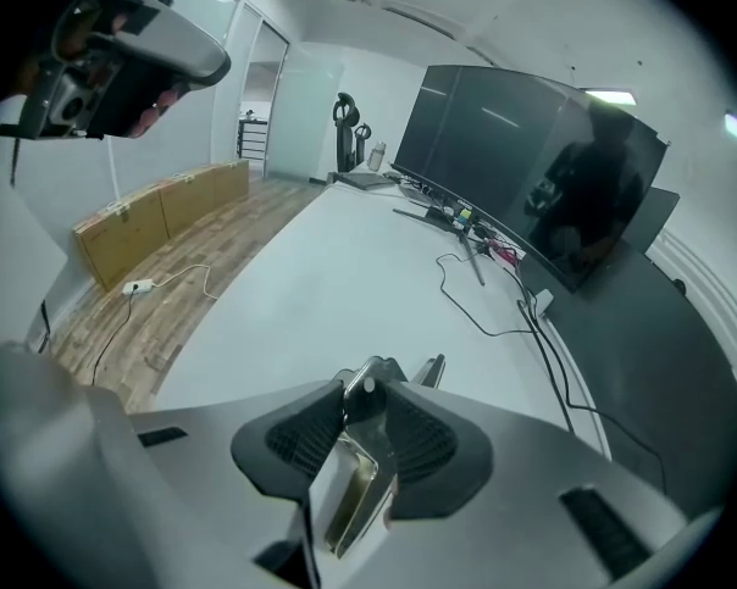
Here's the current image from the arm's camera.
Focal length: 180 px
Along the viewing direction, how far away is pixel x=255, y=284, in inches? 7.2 inches
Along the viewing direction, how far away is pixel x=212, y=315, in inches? 5.6 inches
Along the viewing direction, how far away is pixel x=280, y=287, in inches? 7.5 inches
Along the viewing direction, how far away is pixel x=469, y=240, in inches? 20.0 inches
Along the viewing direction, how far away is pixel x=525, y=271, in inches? 16.6 inches
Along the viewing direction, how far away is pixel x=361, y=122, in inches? 91.0 inches
